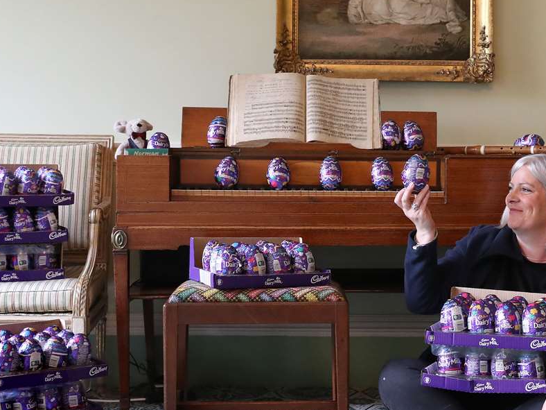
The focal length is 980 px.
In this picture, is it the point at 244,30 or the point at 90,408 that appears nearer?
the point at 90,408

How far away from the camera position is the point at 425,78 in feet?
13.8

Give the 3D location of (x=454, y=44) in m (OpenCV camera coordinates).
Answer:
(0.79, -0.70, 4.21)

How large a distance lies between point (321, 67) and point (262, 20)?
0.33 meters

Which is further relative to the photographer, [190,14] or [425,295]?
[190,14]

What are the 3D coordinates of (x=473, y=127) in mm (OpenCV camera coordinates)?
(881, -341, 4261)

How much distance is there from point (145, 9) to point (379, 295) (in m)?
1.62

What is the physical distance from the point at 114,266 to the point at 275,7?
135cm

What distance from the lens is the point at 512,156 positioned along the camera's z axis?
3.51 m

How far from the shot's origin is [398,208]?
3.56 m

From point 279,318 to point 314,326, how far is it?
1265 mm

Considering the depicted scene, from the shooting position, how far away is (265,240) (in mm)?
3414

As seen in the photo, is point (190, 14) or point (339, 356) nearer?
point (339, 356)

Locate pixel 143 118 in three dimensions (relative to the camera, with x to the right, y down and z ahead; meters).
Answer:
(-0.56, -0.38, 4.38)

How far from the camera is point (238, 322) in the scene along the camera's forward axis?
3.15 metres

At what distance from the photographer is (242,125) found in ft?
12.1

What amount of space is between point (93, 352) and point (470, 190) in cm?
166

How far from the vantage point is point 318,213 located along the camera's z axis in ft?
11.8

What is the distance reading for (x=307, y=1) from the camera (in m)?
4.25

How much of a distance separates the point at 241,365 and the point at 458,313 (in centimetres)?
163

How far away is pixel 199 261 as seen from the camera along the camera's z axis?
3.42 metres
